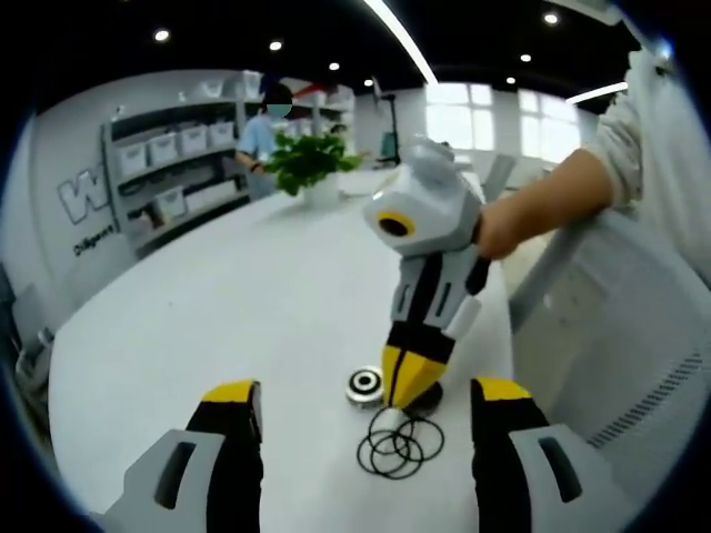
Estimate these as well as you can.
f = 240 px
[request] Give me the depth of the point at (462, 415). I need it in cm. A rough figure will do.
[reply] 18 cm
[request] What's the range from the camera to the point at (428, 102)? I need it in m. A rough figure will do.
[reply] 4.05 m
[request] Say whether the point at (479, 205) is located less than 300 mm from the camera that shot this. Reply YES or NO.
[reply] YES
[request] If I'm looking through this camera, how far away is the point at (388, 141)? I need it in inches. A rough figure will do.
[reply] 74 in
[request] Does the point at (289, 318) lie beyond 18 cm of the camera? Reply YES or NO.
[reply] YES
